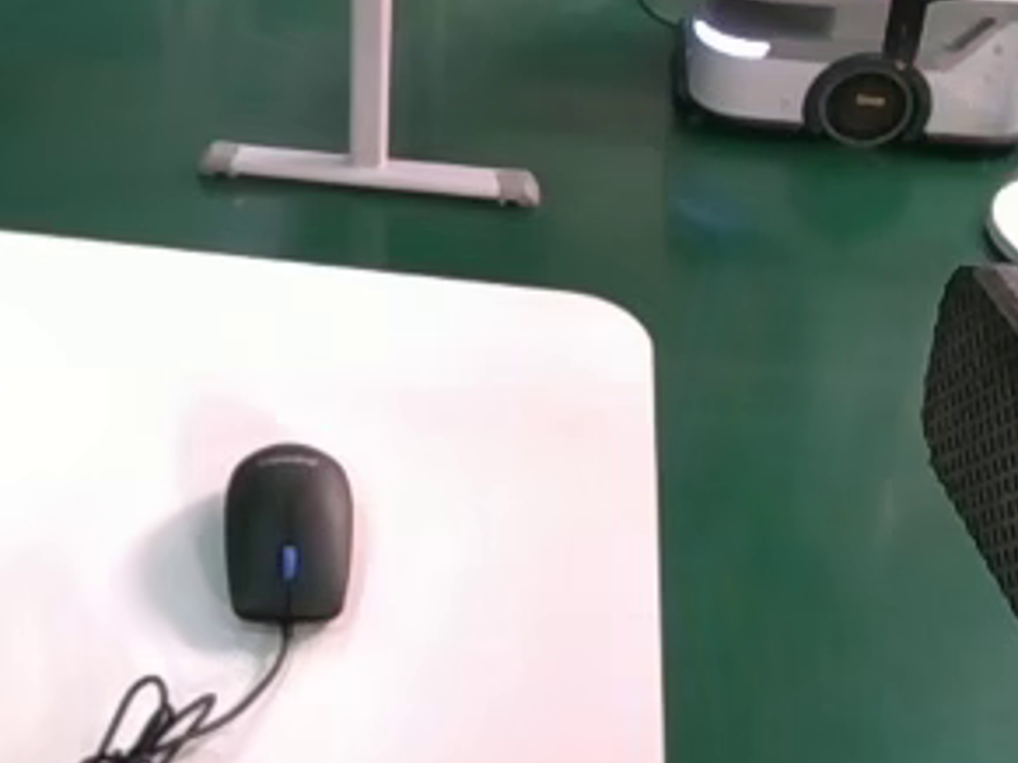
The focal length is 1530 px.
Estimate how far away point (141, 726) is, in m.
0.637
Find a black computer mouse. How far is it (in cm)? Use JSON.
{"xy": [281, 488], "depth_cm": 67.5}
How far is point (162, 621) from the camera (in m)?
0.688
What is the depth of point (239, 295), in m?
0.896
